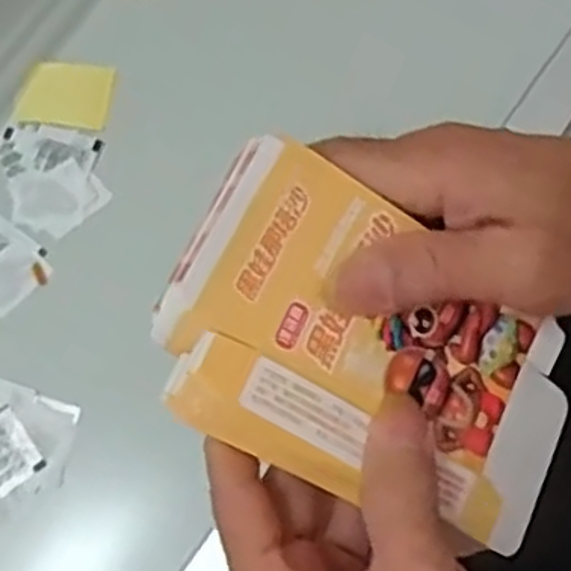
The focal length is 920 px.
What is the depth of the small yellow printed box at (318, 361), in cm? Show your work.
Endpoints: (183, 254), (553, 452)
Real size: about 14.0 cm
Size in pixels = sqrt((553 - 183)^2 + (452 - 254)^2) = 420 px
Depth = focal length * real size / size in pixels = 920 * 14.0 / 420 = 30.7 cm
